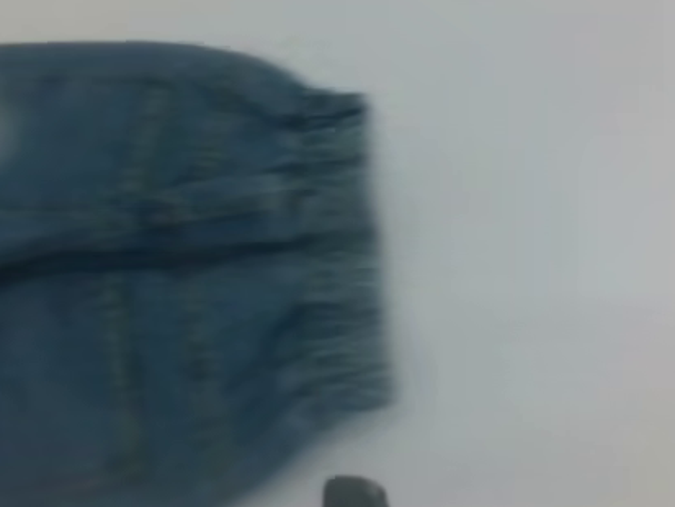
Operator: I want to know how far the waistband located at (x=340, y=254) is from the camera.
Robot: The distance between the camera and the waistband located at (x=340, y=254) comes out to 0.513 meters.
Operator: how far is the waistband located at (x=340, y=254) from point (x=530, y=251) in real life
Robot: The segment joining point (x=530, y=251) and the waistband located at (x=340, y=254) has a length of 0.097 meters.
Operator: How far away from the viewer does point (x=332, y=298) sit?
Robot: Along the camera's viewing axis, point (x=332, y=298) is 0.499 meters out.
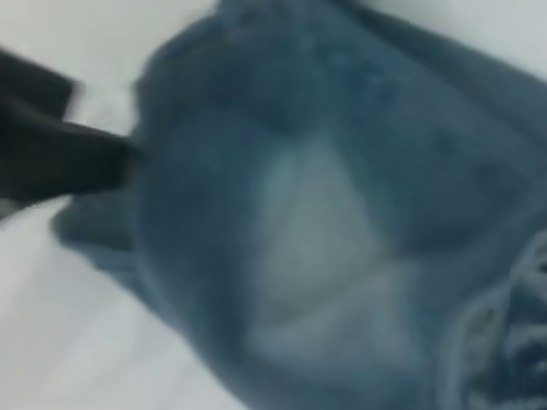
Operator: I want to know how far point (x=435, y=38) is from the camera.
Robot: The distance between the camera and point (x=435, y=38) comes out to 0.404 meters.
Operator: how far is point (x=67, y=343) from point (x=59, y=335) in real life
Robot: The segment joining point (x=59, y=335) and point (x=67, y=343) has a length of 0.008 meters.
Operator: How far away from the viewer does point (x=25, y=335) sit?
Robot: Along the camera's viewing axis, point (x=25, y=335) is 0.514 meters out.
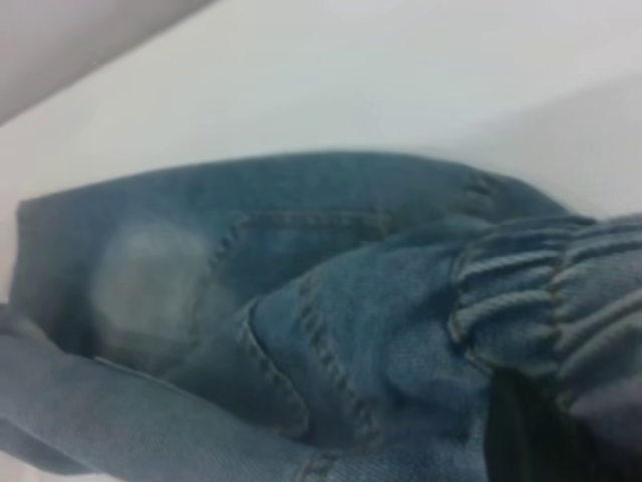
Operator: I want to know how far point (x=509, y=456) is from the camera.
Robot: The distance between the camera and point (x=509, y=456) comes out to 0.086 meters.
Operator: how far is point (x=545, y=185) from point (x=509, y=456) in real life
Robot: The segment joining point (x=509, y=456) and point (x=545, y=185) has a length of 0.168 meters.
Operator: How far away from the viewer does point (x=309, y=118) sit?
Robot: Along the camera's viewing axis, point (x=309, y=118) is 0.322 meters out.
